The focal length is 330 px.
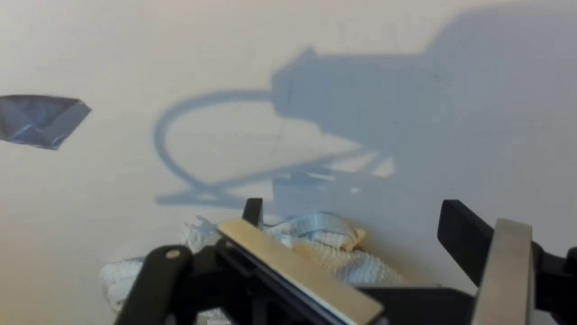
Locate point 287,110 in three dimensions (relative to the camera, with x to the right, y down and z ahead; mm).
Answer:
(-2, -33, 203)

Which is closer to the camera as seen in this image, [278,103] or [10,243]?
[278,103]

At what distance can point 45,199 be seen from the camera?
246mm

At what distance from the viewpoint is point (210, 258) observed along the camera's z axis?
0.362 feet

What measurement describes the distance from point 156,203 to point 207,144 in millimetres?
67

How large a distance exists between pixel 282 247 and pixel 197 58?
5.16 inches

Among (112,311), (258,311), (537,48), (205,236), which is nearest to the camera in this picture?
(258,311)

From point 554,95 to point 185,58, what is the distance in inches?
8.38

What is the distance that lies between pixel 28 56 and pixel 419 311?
235mm

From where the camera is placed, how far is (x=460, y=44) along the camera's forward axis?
0.179 meters

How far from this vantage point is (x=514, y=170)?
0.715ft

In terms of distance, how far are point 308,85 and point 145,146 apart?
0.115m

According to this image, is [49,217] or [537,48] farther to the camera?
[49,217]

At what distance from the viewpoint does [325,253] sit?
0.230 m

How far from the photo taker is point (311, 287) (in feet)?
0.274

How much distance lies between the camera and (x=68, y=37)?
185 mm

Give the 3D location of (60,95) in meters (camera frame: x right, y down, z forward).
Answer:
(-0.141, -0.042, 0.203)

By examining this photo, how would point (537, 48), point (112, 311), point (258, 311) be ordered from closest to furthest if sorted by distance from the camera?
point (258, 311), point (537, 48), point (112, 311)

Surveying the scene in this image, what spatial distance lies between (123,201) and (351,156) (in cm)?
17.0

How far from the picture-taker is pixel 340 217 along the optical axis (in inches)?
9.61

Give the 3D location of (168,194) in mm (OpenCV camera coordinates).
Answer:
(-88, 22, 240)

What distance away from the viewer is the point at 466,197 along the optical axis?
0.231m

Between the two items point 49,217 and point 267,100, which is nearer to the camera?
point 267,100
